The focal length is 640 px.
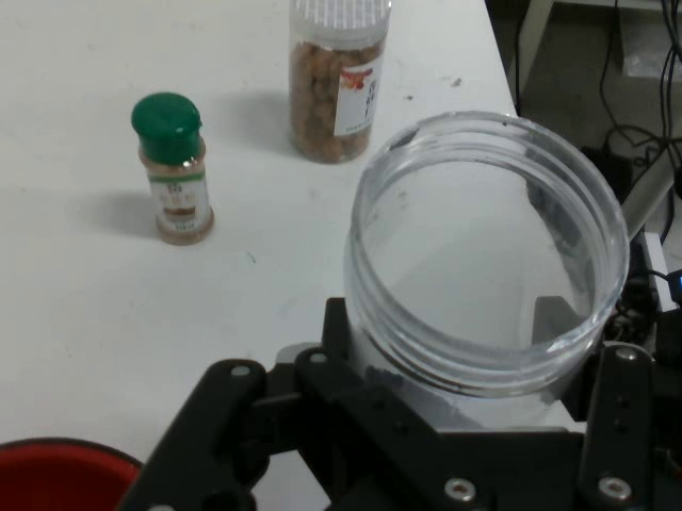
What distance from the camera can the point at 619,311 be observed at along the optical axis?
1.040 meters

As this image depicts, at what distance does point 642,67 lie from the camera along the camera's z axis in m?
1.413

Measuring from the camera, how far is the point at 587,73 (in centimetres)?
142.1

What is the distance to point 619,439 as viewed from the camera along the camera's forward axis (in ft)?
0.362

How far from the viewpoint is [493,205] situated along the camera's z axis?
180mm

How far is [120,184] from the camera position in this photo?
0.451m

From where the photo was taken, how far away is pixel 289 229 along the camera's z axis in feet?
1.443

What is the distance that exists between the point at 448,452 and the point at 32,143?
0.450m

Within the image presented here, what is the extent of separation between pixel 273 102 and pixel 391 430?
0.434m

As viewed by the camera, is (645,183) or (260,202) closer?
(260,202)

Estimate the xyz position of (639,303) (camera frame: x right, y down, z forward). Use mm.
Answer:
(473, 78, 1033)

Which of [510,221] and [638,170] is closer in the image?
[510,221]

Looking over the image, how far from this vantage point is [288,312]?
1.319 ft

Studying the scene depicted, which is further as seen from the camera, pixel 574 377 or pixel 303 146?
pixel 303 146

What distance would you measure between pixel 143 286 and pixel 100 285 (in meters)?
0.026

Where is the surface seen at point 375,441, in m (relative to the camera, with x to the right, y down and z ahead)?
(0.005, 0.030, 0.105)

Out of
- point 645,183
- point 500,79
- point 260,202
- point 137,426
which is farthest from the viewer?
point 645,183

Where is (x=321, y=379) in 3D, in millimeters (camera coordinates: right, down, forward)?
(-4, 26, 135)

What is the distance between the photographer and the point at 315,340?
39.2cm

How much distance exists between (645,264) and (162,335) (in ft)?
2.960

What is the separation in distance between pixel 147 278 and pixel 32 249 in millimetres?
77

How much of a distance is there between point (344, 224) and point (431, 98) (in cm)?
15.2

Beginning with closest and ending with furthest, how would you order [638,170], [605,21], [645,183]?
[645,183]
[638,170]
[605,21]
